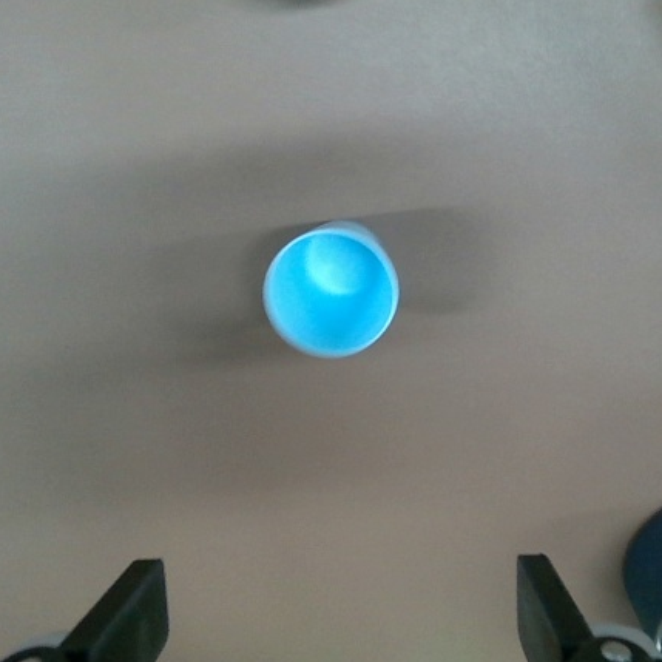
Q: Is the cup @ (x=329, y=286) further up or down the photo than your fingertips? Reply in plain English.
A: In the photo, the cup @ (x=329, y=286) appears further up.
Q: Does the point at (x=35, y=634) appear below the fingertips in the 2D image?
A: Yes.
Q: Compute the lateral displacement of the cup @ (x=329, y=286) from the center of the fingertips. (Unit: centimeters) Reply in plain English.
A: Compared with the fingertips, the cup @ (x=329, y=286) sits off to the side by 2.5 cm to the left.
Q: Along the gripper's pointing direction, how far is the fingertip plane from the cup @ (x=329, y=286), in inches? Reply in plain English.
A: The remaining forward travel before the fingers are even with the cup @ (x=329, y=286) is 10.9 in.
